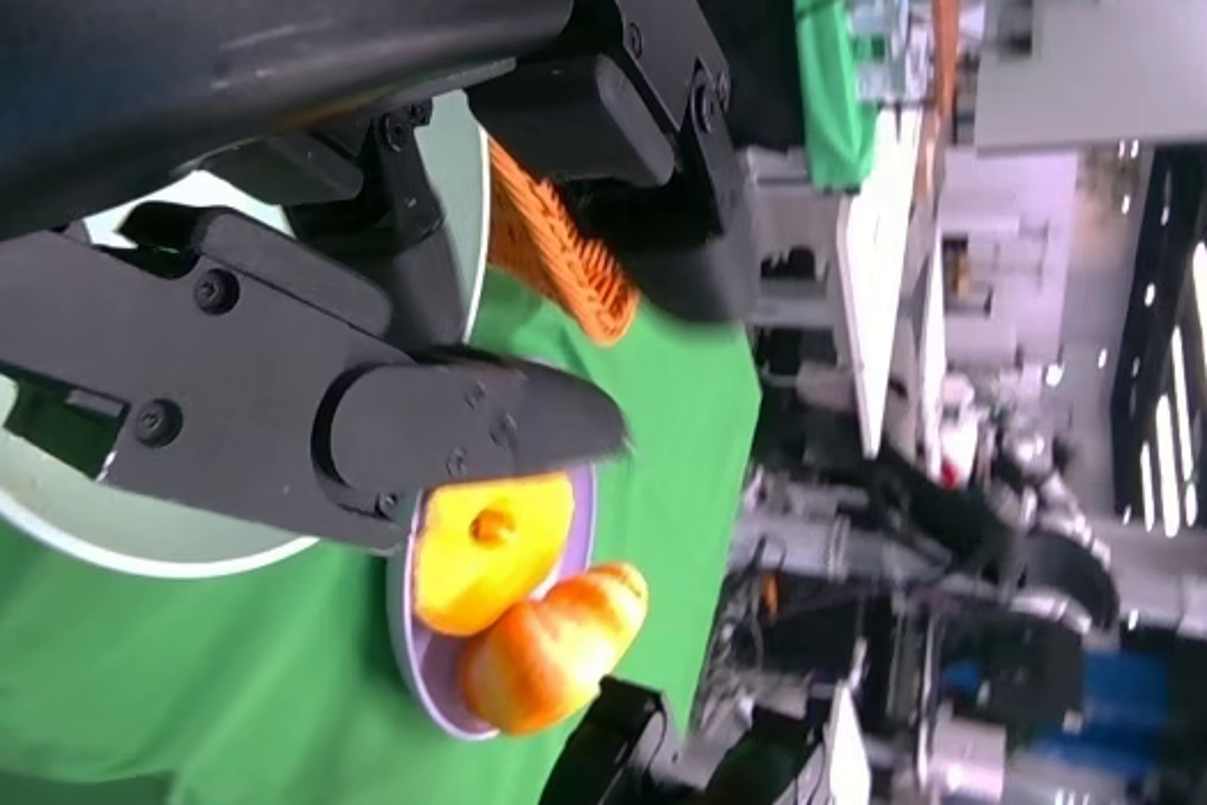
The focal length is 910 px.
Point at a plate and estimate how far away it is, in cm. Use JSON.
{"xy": [419, 681], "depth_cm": 41.2}
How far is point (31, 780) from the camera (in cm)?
28.3
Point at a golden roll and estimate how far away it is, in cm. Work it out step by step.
Position in the image: (543, 652)
Endpoints: (464, 700), (647, 608)
Size in the image = √((647 - 464)² + (700 - 608)²) = 205 px
Actual size ≈ 10.1 cm
Distance = focal length · actual size / size in the image = 910 · 10.1 / 205 = 44.8 cm
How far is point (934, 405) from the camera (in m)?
2.999
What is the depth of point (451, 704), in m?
0.444
